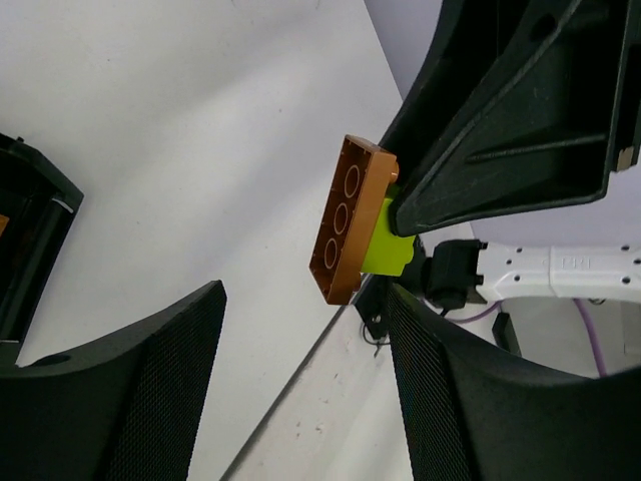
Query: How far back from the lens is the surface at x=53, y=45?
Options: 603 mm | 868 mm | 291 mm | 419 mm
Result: 291 mm
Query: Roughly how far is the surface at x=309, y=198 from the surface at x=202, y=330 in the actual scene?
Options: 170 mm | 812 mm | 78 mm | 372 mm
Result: 372 mm
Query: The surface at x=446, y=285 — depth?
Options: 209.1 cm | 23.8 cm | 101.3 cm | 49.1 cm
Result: 49.1 cm
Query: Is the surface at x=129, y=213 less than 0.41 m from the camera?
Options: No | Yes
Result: Yes
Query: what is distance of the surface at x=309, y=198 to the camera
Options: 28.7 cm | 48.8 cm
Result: 48.8 cm
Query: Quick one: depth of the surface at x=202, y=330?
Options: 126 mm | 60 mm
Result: 126 mm
